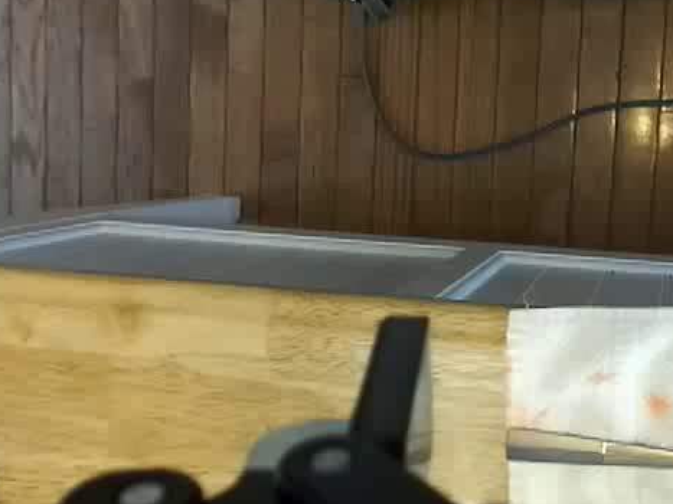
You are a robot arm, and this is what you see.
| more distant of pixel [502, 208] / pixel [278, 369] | pixel [502, 208] |
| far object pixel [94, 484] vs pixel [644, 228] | pixel [644, 228] |
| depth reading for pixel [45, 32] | 1.69 meters |
